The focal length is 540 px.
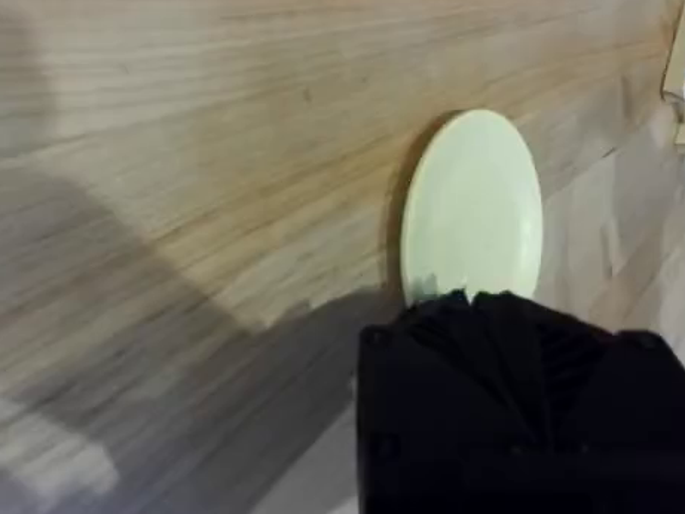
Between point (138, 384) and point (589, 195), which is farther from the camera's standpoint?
point (589, 195)

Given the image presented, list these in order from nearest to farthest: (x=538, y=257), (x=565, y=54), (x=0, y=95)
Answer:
(x=0, y=95) < (x=538, y=257) < (x=565, y=54)

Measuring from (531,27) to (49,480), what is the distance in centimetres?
28.0

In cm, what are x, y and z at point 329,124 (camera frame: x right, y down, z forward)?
(-0.4, -4.4, 17.9)

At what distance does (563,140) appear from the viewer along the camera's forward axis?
1.034 feet

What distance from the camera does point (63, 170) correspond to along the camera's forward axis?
121mm

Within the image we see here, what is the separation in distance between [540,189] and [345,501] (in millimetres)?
194

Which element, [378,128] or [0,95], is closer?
[0,95]

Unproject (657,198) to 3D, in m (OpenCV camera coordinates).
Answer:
(0.269, -0.050, 0.460)

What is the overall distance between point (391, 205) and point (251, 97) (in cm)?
7.1

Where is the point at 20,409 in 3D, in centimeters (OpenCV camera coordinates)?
(-7.0, 3.3, 11.8)

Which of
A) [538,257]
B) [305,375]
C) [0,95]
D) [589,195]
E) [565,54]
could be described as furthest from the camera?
[589,195]

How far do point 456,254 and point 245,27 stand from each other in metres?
0.129

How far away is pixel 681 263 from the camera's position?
536 mm

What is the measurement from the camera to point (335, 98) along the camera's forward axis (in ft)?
0.592

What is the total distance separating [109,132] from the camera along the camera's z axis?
0.128m

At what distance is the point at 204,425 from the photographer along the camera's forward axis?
152 mm

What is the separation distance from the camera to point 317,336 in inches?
7.16

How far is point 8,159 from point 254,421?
3.82 inches

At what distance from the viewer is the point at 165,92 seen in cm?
13.8

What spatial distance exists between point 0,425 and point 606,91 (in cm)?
37.8

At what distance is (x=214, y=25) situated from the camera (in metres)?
0.146

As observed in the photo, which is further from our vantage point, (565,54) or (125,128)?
(565,54)
